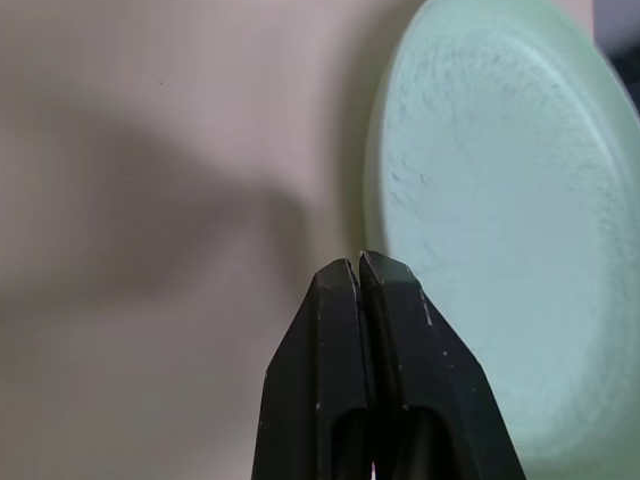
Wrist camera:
Q: How far does the camera sit from the spot at x=453, y=57?
A: 16.8 cm
Q: Need depth of the spot at x=595, y=438 from the camera.
A: 17.0 cm
Q: Is the spot at x=503, y=99 nearer to the point the photo was taken from than the spot at x=443, y=255?
A: no
Q: Which is at less depth: the spot at x=562, y=223 or the spot at x=493, y=257?
A: the spot at x=493, y=257
